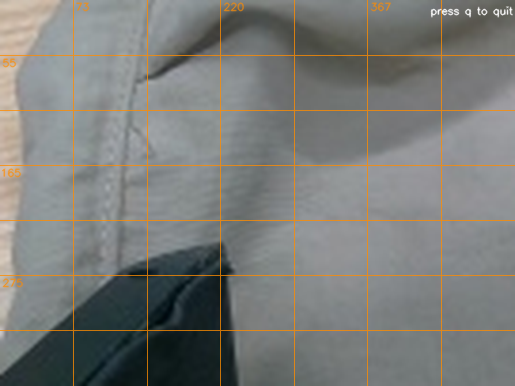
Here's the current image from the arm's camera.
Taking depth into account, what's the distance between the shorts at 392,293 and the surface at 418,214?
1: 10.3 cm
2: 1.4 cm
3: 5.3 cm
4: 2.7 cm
2
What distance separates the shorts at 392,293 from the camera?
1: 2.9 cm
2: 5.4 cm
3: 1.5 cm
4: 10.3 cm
4
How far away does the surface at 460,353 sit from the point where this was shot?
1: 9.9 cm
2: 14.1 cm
1
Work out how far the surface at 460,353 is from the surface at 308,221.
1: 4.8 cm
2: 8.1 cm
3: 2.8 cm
3
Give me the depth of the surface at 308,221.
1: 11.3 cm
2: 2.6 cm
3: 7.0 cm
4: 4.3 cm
1
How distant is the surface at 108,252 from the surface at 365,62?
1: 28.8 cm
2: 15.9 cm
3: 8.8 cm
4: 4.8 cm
4
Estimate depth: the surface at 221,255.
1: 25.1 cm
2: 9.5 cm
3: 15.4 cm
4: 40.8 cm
2
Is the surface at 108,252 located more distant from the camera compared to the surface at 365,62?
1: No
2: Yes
1
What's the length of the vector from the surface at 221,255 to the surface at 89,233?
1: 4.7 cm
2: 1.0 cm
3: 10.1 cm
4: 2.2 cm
4
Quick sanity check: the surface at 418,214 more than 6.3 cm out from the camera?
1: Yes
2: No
1
